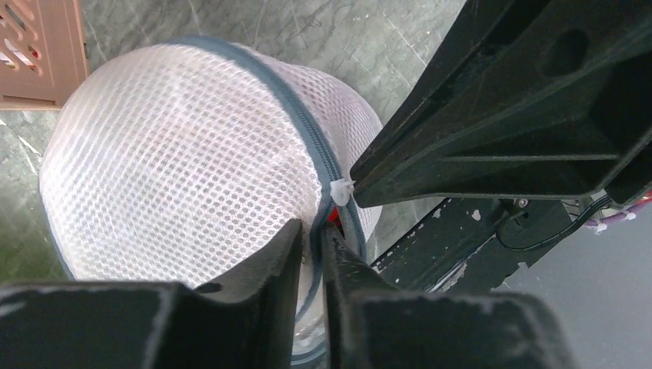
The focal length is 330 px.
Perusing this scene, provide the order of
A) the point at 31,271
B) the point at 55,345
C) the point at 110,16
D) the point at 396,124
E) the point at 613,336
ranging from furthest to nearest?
the point at 613,336, the point at 31,271, the point at 110,16, the point at 396,124, the point at 55,345

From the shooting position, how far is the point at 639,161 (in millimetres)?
91

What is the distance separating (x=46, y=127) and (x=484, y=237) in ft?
1.295

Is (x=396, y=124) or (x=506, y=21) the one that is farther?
(x=396, y=124)

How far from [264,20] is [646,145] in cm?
25.2

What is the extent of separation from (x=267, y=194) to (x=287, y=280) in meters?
0.064

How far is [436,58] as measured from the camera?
9.8 cm

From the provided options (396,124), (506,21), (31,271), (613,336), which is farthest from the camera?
(613,336)

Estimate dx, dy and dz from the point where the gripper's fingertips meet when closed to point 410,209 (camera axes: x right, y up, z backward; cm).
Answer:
(8.7, -0.4, -16.7)

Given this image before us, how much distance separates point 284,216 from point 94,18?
0.230 meters

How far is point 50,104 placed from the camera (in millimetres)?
204

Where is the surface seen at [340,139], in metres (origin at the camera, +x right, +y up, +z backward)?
(0.008, 0.023, -0.162)

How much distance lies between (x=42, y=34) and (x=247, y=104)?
0.535 ft

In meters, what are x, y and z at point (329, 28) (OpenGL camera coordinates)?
(0.004, 0.130, -0.272)

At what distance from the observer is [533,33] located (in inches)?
2.81

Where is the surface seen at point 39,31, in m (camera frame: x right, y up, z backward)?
(-0.172, 0.093, -0.198)

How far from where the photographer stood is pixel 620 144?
3.49 inches

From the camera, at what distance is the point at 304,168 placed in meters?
0.135

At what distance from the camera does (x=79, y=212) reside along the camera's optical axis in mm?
163

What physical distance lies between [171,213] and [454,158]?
0.124m

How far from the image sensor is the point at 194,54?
14.1 centimetres

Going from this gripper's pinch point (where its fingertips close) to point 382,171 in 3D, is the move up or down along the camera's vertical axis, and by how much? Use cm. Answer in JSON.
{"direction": "up", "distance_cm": 2.2}

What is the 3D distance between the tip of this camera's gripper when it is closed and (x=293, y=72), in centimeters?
7.3

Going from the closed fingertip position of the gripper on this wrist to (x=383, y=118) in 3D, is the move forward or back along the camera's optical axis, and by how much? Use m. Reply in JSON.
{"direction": "forward", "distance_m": 0.144}

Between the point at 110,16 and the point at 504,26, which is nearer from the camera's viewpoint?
the point at 504,26

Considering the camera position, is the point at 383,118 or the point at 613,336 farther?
the point at 613,336

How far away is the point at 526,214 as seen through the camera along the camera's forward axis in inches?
13.04
